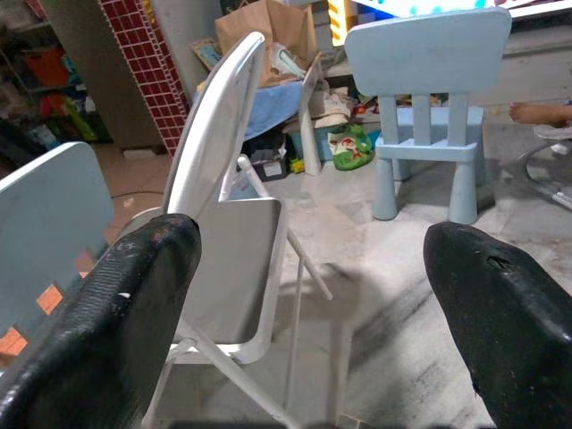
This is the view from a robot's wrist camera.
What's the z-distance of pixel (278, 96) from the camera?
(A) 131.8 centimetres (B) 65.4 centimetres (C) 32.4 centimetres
A

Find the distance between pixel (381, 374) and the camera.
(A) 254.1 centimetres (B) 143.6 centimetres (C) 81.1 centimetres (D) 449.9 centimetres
C

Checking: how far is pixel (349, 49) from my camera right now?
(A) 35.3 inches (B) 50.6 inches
A

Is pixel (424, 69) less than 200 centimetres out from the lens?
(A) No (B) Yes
B

